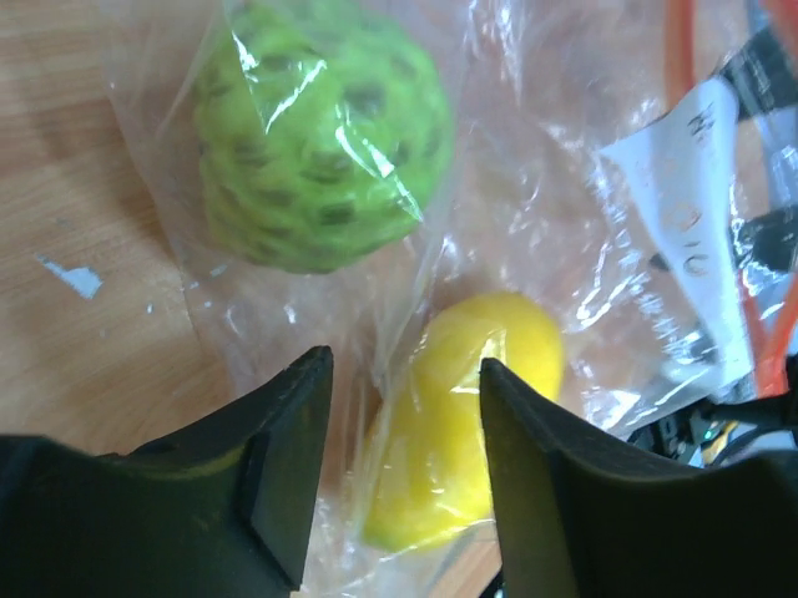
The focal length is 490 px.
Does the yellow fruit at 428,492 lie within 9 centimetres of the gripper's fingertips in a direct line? Yes.
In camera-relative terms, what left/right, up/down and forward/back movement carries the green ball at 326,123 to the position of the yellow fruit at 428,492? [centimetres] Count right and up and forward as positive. 2.7, -11.1, 5.7
